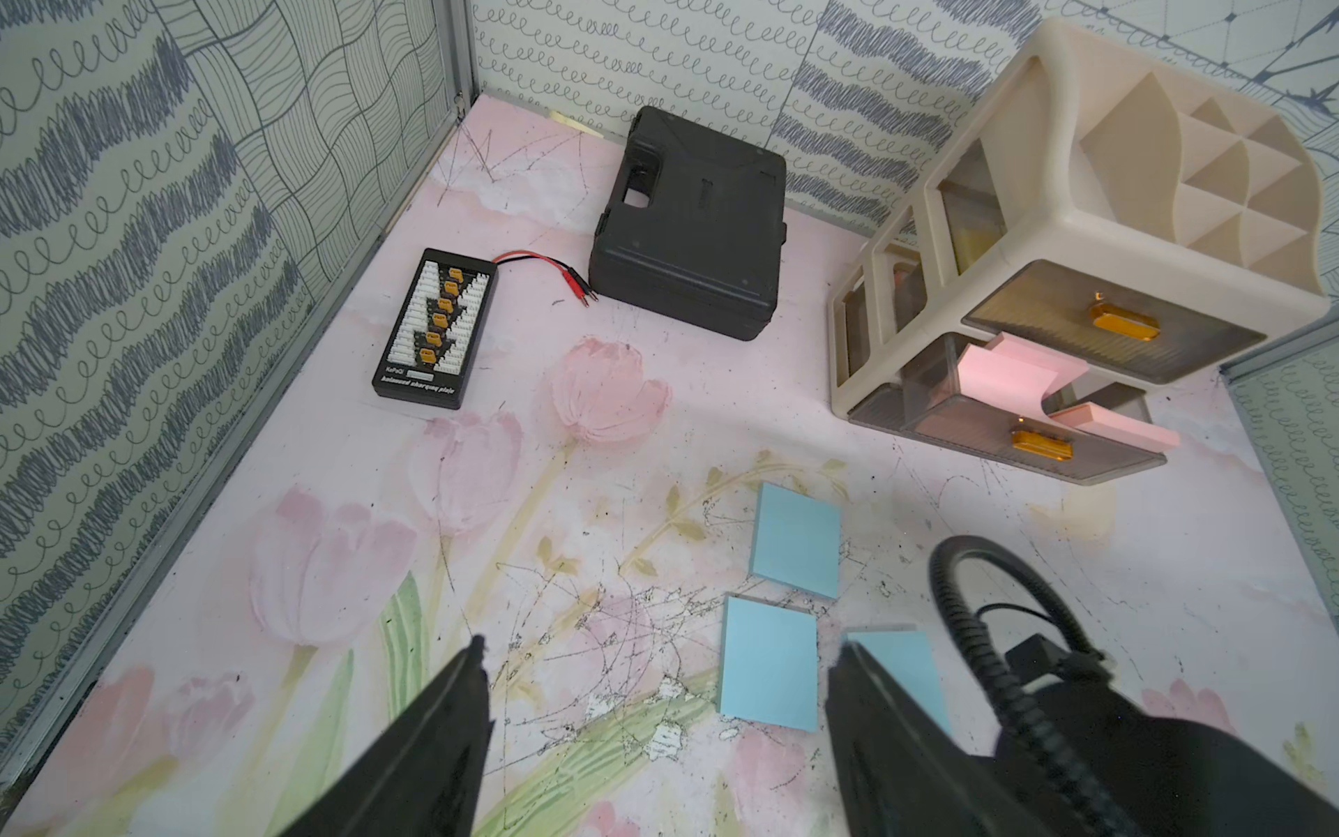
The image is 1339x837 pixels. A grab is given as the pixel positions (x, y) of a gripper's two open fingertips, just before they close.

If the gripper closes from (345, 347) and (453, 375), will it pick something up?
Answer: No

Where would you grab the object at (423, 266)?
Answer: [[391, 318], [494, 340]]

